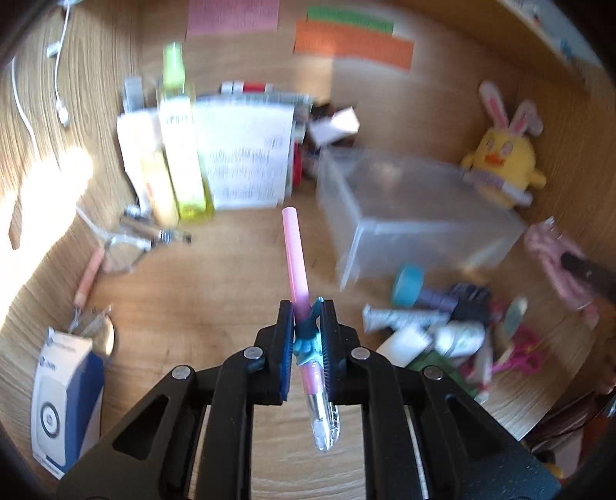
The spot at pixel x=171, y=101 appears at a camera distance of 16.7cm.
Relative to the camera, the spot at pixel x=315, y=175 sits at a depth of 35.5cm.
The segment joining the spot at pixel x=171, y=101 and the spot at pixel x=315, y=175 has a length of 23.7cm.
